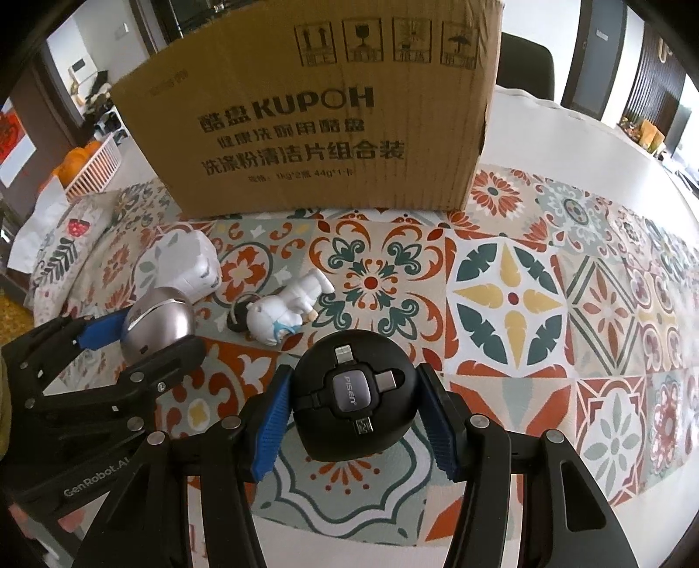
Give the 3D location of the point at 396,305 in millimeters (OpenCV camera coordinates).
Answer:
(25, 3, 156)

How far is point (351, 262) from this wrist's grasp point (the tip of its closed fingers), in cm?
7.5

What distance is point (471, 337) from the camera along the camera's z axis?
0.142m

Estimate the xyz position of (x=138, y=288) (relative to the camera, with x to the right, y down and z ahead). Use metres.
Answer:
(-0.197, -0.012, 0.188)

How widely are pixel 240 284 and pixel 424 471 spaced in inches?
6.40

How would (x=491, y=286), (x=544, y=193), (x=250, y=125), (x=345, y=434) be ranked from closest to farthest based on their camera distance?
(x=345, y=434), (x=250, y=125), (x=491, y=286), (x=544, y=193)

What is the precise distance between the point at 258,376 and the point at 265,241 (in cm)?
9.8

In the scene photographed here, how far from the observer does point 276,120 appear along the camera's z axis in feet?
0.396

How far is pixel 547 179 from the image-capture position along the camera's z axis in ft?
0.642

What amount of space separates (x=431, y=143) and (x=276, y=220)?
0.416 feet

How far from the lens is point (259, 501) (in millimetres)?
113

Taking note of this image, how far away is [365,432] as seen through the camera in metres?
0.095

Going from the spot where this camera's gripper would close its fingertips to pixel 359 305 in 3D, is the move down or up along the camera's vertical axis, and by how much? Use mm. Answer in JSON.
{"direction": "up", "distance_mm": 34}

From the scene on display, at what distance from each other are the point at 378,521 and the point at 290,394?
8.4cm

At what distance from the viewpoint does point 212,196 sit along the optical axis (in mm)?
178

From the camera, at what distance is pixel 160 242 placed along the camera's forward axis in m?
0.207

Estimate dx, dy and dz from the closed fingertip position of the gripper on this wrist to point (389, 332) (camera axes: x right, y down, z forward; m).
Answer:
(0.019, -0.019, 0.020)

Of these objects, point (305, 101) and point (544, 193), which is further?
point (544, 193)

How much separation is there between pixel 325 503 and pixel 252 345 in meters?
0.101

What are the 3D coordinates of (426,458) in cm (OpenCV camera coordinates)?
(3.7, 8.0, 11.8)

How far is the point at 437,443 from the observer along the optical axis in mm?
82

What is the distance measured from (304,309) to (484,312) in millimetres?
104

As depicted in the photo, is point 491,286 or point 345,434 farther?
point 491,286

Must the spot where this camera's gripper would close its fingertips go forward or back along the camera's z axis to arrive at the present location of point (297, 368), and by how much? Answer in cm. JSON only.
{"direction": "back", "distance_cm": 1.9}

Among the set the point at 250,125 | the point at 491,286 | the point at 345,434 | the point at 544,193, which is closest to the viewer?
the point at 345,434

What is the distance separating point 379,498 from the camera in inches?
4.35

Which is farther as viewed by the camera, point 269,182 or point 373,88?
point 269,182
